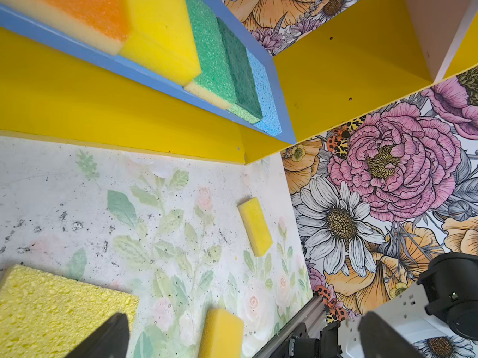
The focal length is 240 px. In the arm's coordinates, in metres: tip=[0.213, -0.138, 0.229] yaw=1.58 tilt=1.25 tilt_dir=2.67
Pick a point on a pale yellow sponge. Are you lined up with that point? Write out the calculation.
Pale yellow sponge: at (43, 312)
Where the gripper would land if lowered vertically: (38, 337)
Gap right in the picture: about -0.003 m
Gap up in the picture: about 0.017 m
Picture right, in the arm's axes = (cos(yaw), sin(yaw)) = (cos(1.58), sin(1.58)) = (-0.009, 1.000)
Picture up, in the arm's axes = (-sin(yaw), cos(yaw)) = (-1.000, -0.009)
Move = gap right * picture right + gap up * picture up = -0.003 * (-0.009, 1.000) + 0.017 * (-1.000, -0.009) = (-0.017, -0.003) m
Target = tip + move = (0.213, -0.138) + (-0.017, -0.003) = (0.196, -0.141) m
Length of the move = sqrt((-0.017)^2 + (-0.003)^2) = 0.017 m
Lined up (within 0.02 m)? 0.017 < 0.02, so yes
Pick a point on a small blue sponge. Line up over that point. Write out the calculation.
Small blue sponge: at (269, 124)
Where the gripper would land if lowered vertically: (38, 337)
Gap right in the picture: about 0.155 m
Gap up in the picture: about 0.269 m
Picture right, in the arm's axes = (cos(yaw), sin(yaw)) = (cos(1.58), sin(1.58)) = (-0.009, 1.000)
Picture up, in the arm's axes = (-sin(yaw), cos(yaw)) = (-1.000, -0.009)
Move = gap right * picture right + gap up * picture up = 0.155 * (-0.009, 1.000) + 0.269 * (-1.000, -0.009) = (-0.270, 0.153) m
Target = tip + move = (0.213, -0.138) + (-0.270, 0.153) = (-0.057, 0.015) m
Length of the move = sqrt((-0.270)^2 + 0.153^2) = 0.310 m
Lined up to begin with (within 0.02 m)? 0.310 >= 0.02, so no
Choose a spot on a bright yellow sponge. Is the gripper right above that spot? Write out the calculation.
Bright yellow sponge: at (159, 46)
Where the gripper would land if lowered vertically: (38, 337)
Gap right in the picture: about -0.039 m (as if seen from straight overhead; perspective puts the point's pixel right of the landing spot)
Gap up in the picture: about 0.178 m
Picture right, in the arm's axes = (cos(yaw), sin(yaw)) = (cos(1.58), sin(1.58)) = (-0.009, 1.000)
Picture up, in the arm's axes = (-sin(yaw), cos(yaw)) = (-1.000, -0.009)
Move = gap right * picture right + gap up * picture up = -0.039 * (-0.009, 1.000) + 0.178 * (-1.000, -0.009) = (-0.178, -0.041) m
Target = tip + move = (0.213, -0.138) + (-0.178, -0.041) = (0.035, -0.179) m
Length of the move = sqrt((-0.178)^2 + (-0.041)^2) = 0.183 m
Lined up (within 0.02 m)? 0.183 >= 0.02, so no
